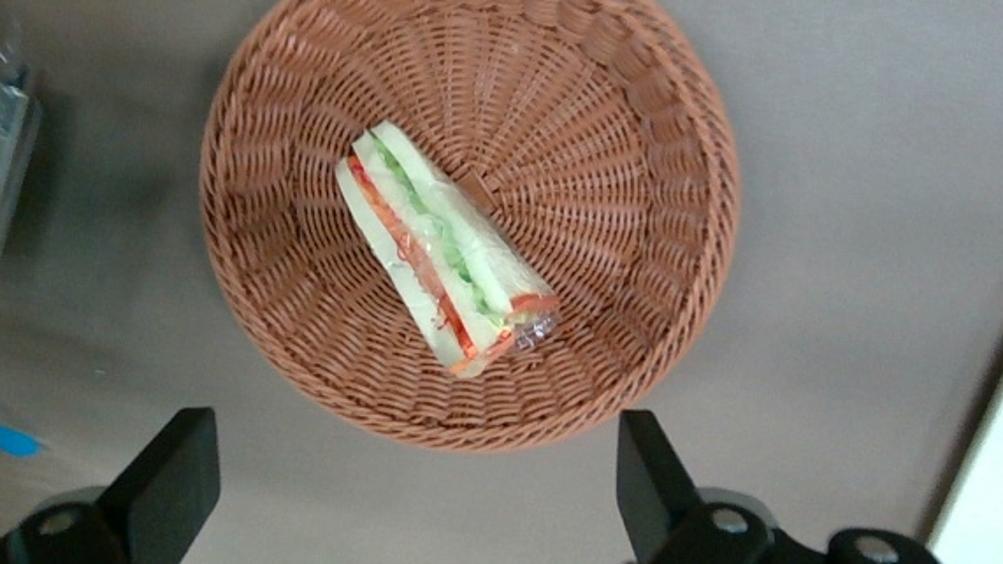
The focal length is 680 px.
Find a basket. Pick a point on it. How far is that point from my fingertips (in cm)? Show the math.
Where the fingertips would meet: pixel (423, 419), depth ≈ 16.3 cm
Basket: pixel (647, 123), depth ≈ 38.6 cm
Ahead = object depth − fingertip depth = 38.6 − 16.3 = 22.3 cm
Right of the fingertips ≈ 11.0 cm
Down from the fingertips ≈ -9.6 cm
Straight-line distance = √(ahead² + right² + down²) = √(22.3² + 11.0² + (-9.6)²) = 26.7 cm
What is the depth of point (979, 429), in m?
0.43
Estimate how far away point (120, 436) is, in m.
0.49
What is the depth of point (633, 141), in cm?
39.6
